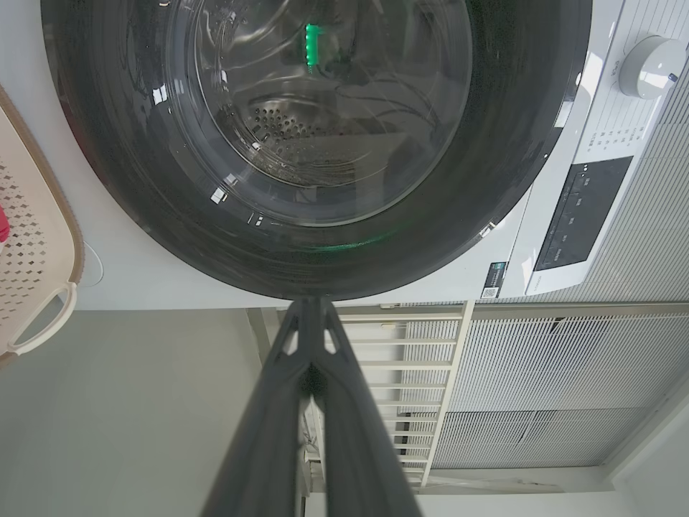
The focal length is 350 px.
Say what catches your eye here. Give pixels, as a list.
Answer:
- door (311, 143)

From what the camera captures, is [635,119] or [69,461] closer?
[635,119]

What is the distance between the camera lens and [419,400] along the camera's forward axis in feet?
6.044

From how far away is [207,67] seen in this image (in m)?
0.356

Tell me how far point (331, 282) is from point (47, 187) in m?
0.361

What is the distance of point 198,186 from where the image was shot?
16.05 inches

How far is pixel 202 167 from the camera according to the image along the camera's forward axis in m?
0.404

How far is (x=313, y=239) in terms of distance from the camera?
0.462m

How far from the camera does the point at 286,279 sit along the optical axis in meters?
0.449

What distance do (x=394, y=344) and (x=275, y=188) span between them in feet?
4.419

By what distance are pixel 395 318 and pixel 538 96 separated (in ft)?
4.393

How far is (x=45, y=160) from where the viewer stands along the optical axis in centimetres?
36.9

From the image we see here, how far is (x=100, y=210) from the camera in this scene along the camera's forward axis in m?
0.411

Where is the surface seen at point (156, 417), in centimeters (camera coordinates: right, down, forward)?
(-49.5, 42.1, 85.6)

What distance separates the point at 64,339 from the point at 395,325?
130.5 cm

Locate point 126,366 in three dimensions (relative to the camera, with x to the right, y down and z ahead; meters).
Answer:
(-0.488, 0.243, 0.728)

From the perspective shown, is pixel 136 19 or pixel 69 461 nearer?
pixel 136 19

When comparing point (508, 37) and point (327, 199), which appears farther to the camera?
point (327, 199)
